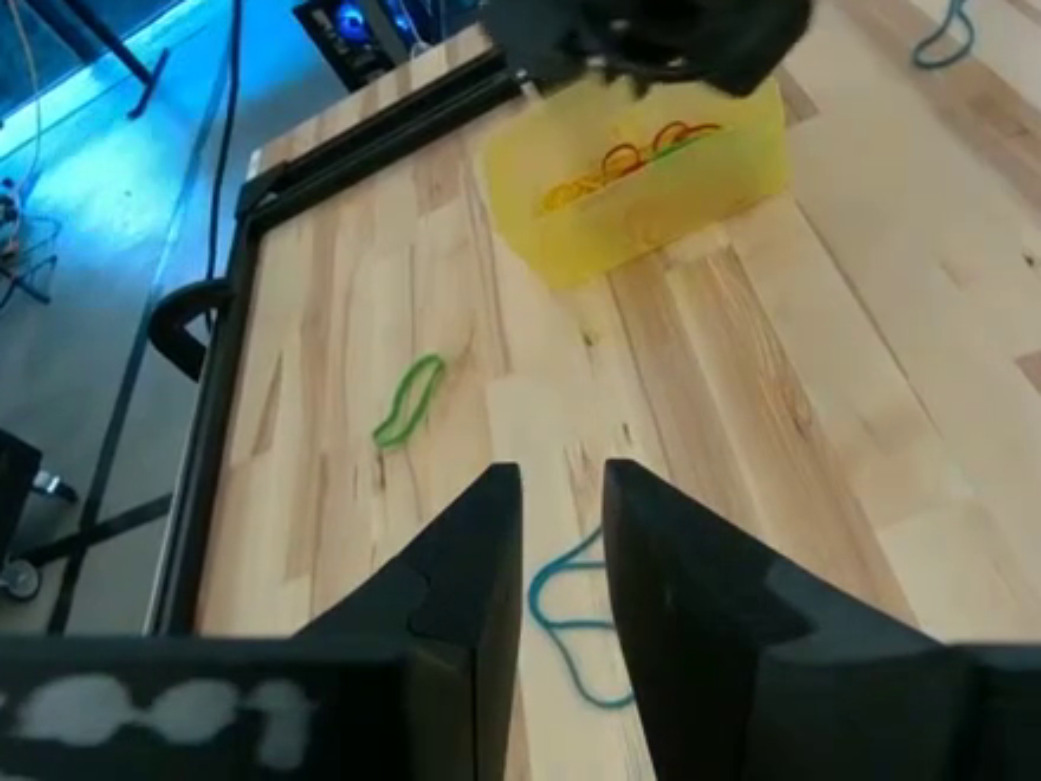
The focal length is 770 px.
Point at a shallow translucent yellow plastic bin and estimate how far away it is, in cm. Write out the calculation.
Pixel: (647, 185)
Opposite edges: (495, 222), (780, 94)
Span in pixels = √((780 − 495)² + (222 − 94)²) = 312 px
Physical span ≈ 19.2 cm
Distance = focal length × physical span ÷ span in pixels = 770 × 19.2 ÷ 312 = 47.4 cm
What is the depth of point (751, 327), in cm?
42.9
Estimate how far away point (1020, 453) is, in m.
0.324
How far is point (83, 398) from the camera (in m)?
2.575
